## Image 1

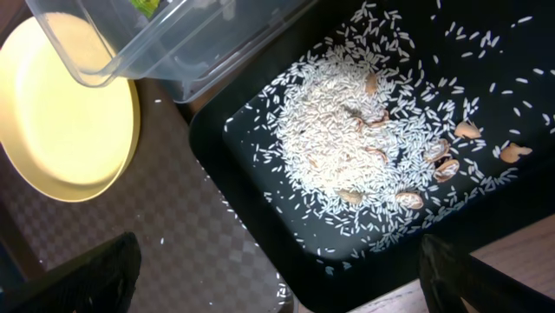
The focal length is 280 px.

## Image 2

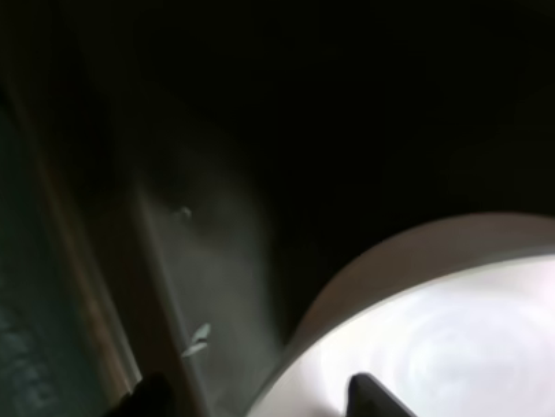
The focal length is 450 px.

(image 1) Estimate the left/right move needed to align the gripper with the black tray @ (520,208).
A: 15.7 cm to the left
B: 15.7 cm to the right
B
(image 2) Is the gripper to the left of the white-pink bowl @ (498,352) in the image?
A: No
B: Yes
B
